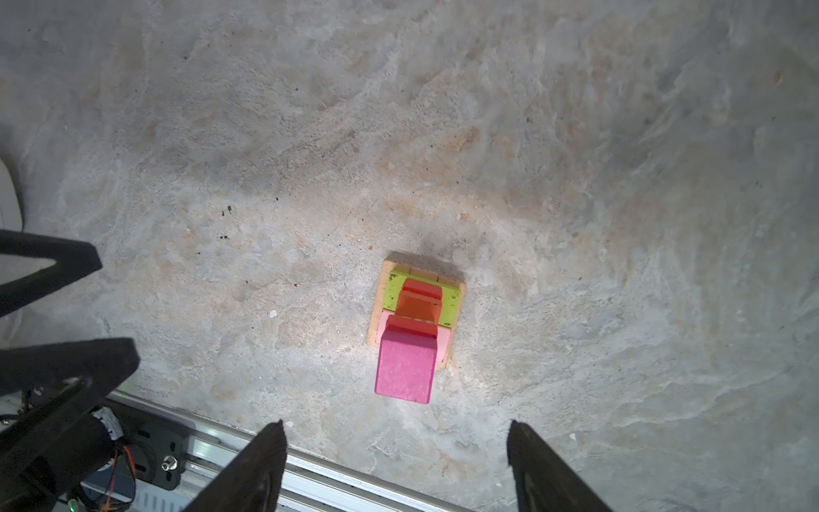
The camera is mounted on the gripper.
The breadth of the magenta cube is about 0.029 m.
